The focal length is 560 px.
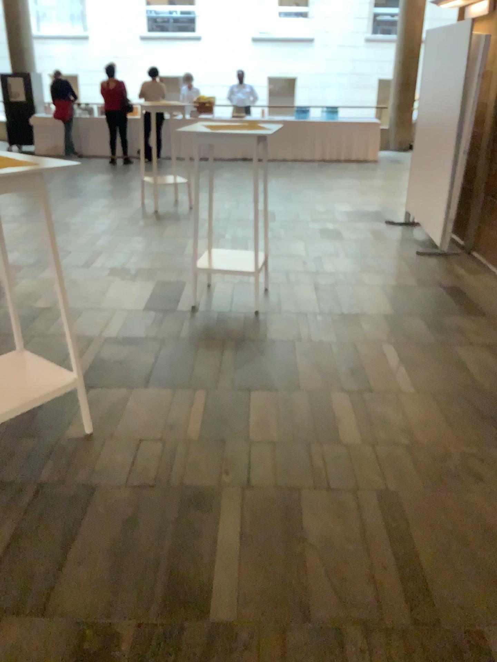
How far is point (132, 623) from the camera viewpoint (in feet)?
5.45

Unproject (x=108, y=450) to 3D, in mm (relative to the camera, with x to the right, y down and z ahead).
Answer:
(-614, 528, 2434)

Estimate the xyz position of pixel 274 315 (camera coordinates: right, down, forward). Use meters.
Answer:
(0.17, -0.09, 3.81)

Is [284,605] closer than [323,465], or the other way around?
[284,605]

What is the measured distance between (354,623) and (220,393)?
4.68 feet

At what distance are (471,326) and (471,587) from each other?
2198 mm

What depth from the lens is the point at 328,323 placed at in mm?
3711

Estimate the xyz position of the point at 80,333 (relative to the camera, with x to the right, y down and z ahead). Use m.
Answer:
(-1.07, 0.03, 3.52)

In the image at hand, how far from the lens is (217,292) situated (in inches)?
163

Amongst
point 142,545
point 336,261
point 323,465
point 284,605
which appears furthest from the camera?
point 336,261

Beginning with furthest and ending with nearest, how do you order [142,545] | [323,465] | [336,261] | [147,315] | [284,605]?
[336,261] → [147,315] → [323,465] → [142,545] → [284,605]

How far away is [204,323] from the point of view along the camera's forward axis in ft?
12.0

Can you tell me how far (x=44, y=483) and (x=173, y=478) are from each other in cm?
51

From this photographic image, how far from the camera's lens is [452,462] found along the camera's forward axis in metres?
2.38

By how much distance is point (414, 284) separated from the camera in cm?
441

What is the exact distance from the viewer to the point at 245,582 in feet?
5.92

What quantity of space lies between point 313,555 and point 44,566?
35.5 inches

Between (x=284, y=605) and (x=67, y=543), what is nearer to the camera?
(x=284, y=605)

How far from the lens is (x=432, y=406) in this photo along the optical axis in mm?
2783

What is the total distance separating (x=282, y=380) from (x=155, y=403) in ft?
2.28

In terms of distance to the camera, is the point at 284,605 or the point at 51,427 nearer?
the point at 284,605

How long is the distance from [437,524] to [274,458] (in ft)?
2.31

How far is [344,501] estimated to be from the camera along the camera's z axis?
2148 millimetres
